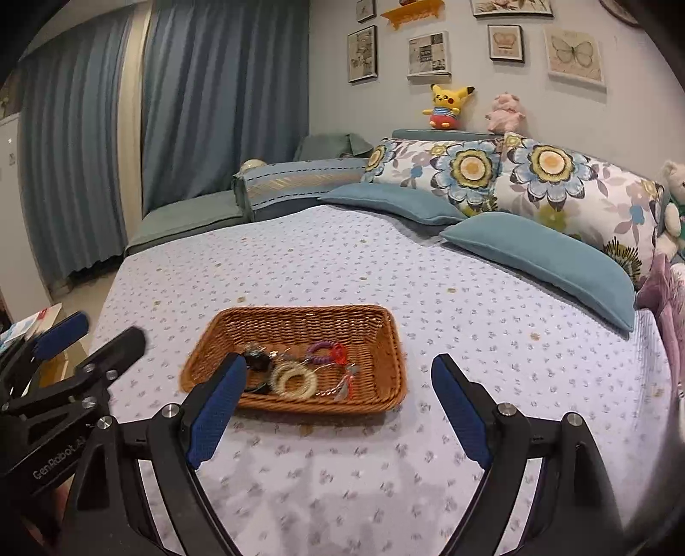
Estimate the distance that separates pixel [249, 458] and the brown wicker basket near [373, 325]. 10.5 in
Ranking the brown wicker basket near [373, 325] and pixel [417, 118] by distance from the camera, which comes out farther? Pixel [417, 118]
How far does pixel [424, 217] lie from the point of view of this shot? 30.1 in
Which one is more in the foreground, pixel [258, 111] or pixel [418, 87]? Pixel [418, 87]
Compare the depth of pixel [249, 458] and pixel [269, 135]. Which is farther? Pixel [269, 135]
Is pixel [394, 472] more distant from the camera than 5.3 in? Yes
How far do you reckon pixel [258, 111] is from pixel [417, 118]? 57.0 in
